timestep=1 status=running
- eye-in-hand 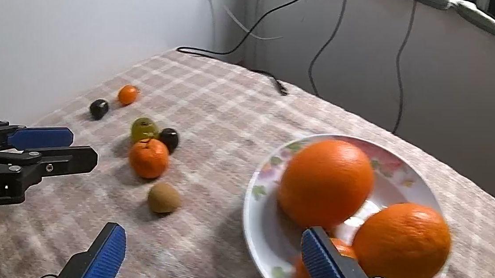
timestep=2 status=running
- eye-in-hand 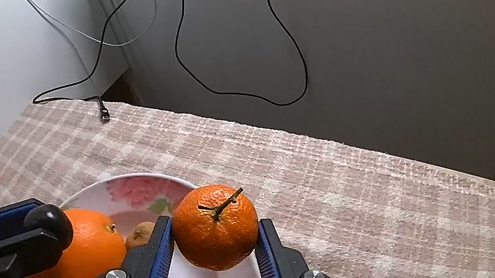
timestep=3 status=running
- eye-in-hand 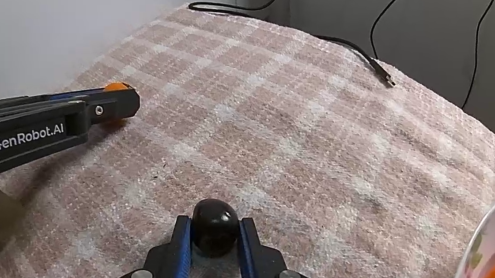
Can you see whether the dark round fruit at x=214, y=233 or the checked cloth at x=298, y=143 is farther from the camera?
My answer is the checked cloth.
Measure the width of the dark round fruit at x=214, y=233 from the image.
About 0.02 m across.
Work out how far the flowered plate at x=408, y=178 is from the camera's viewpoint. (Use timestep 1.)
It's about 0.20 m away.
